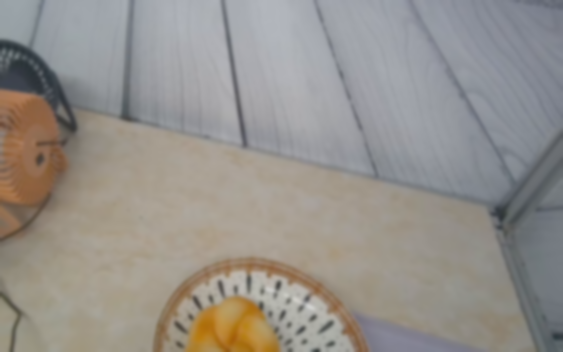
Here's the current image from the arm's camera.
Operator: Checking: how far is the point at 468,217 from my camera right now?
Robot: Seen from the camera, the point at 468,217 lies at a depth of 58.5 cm.
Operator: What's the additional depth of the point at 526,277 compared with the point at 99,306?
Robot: Relative to the camera, the point at 526,277 is deeper than the point at 99,306 by 19.4 cm.
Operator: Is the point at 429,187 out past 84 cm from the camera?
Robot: no
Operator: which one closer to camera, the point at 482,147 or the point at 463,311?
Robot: In the comparison between the point at 482,147 and the point at 463,311, the closer to the camera is the point at 463,311.
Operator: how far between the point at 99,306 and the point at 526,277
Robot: Straight-line distance, the point at 99,306 to the point at 526,277: 54.4 cm.
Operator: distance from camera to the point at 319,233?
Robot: The point at 319,233 lies at roughly 49.5 cm from the camera.
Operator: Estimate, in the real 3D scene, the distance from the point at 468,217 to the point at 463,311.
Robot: The point at 468,217 and the point at 463,311 are 16.9 cm apart.
